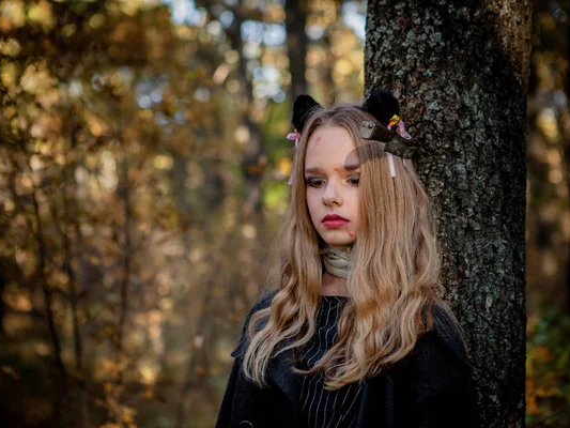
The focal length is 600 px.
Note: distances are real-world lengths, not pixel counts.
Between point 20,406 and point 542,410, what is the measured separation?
606 centimetres

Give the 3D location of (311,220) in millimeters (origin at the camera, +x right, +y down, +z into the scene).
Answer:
(109, 28, 2457)

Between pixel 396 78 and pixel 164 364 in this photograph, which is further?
pixel 164 364

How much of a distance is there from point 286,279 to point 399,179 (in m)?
0.66

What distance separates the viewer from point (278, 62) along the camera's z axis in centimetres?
1533

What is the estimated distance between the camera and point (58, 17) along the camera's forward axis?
4.66 m

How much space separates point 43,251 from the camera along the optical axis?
177 inches

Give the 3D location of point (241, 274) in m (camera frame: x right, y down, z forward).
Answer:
(-0.56, 0.78, 7.72)

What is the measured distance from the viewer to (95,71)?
489 centimetres

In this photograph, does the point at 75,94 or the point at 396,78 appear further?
the point at 75,94

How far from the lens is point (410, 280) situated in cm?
221

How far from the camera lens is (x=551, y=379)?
4.03 meters

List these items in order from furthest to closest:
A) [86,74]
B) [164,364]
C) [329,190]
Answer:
1. [164,364]
2. [86,74]
3. [329,190]

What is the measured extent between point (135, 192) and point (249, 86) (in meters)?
5.56

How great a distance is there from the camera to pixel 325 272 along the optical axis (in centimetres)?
247

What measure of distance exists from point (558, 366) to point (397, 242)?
7.05 ft

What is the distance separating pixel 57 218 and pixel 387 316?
3299 mm

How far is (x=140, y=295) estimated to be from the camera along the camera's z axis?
21.6 ft

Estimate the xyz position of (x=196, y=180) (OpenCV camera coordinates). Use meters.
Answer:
(-3.28, -1.24, 22.20)

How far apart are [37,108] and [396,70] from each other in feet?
9.89

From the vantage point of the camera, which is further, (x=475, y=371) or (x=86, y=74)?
(x=86, y=74)

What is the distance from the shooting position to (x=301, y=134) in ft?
8.13

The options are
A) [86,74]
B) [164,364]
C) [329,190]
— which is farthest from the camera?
[164,364]
